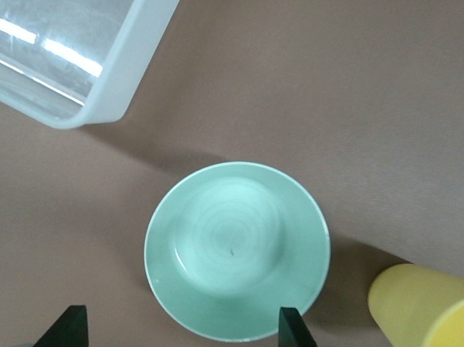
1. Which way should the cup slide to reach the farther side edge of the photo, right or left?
left
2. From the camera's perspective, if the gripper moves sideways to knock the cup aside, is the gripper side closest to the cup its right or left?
right
